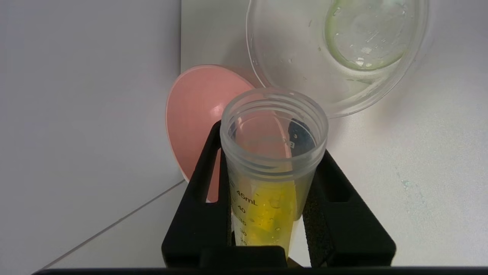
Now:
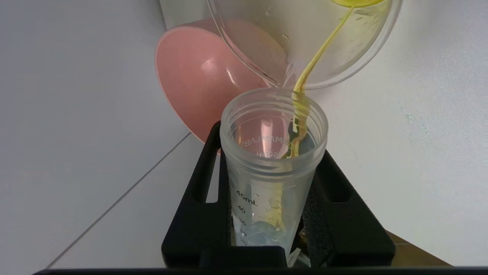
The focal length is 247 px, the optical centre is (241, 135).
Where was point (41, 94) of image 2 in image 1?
[45, 107]
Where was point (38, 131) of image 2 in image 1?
[26, 144]
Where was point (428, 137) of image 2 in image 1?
[425, 206]
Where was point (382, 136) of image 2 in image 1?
[379, 203]
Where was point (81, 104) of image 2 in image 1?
[79, 127]
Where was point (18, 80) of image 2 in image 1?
[30, 89]
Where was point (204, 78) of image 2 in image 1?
[209, 125]
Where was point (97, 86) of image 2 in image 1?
[101, 114]
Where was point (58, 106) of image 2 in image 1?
[57, 124]
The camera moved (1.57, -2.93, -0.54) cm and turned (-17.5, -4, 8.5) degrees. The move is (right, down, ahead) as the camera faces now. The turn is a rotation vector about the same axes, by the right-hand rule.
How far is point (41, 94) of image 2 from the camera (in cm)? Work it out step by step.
In image 1: (45, 107)
Lens distortion: small
Corrected for the turn = (45, 107) rotated by (17.5, 4, -8.5) degrees = (53, 59)
Parallax in y = 59 − 94 = -35 px
Pixels from centre = 59 − 135 = -76 px
Depth = (focal length × move down − pixels from centre × move ahead) ÷ parallax = (247 × (-2.93) − (-76) × (-0.54)) ÷ (-35) = (-723.71 − 41.04) ÷ (-35) = -764.75 ÷ (-35) = 21.9 cm
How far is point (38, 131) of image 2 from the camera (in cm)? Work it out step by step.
In image 1: (26, 144)
Lens distortion: small
Corrected for the turn = (26, 144) rotated by (17.5, 4, -8.5) degrees = (50, 99)
Parallax in y = 99 − 131 = -32 px
Pixels from centre = 99 − 135 = -36 px
Depth = (focal length × move down − pixels from centre × move ahead) ÷ parallax = (247 × (-2.93) − (-36) × (-0.54)) ÷ (-32) = (-723.71 − 19.44) ÷ (-32) = -743.15 ÷ (-32) = 23.2 cm
